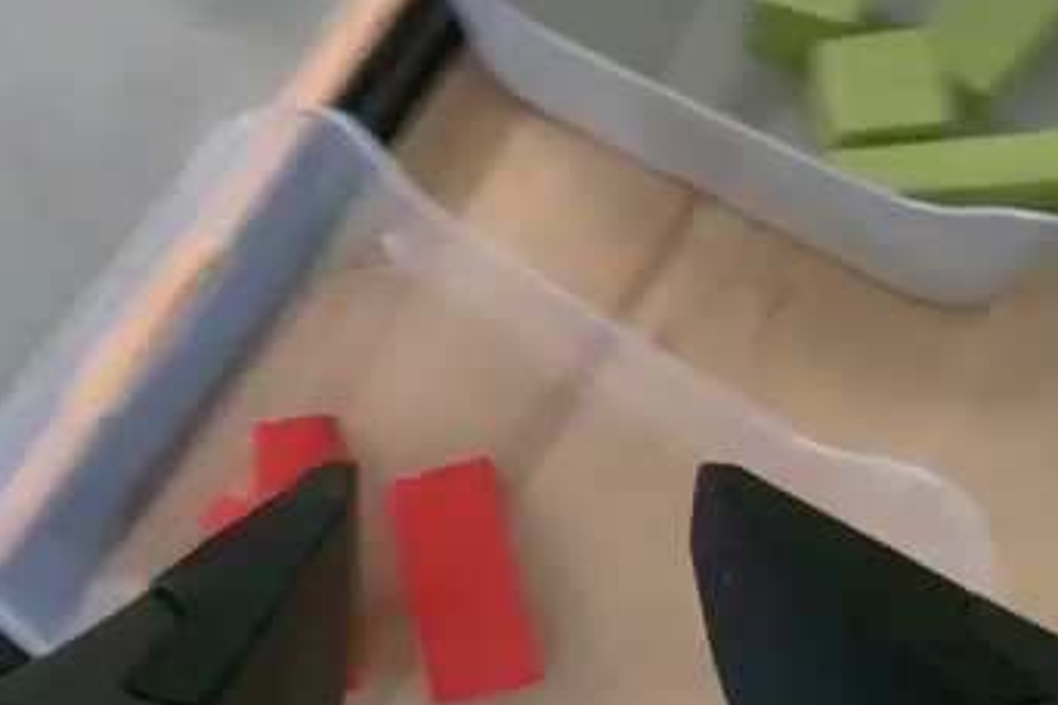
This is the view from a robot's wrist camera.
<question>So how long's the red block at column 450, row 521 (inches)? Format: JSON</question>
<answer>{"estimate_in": 2.3}</answer>
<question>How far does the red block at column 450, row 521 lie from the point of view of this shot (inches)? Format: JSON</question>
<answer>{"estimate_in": 10.6}</answer>
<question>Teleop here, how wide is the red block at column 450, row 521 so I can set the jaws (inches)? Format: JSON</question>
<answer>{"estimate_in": 1.2}</answer>
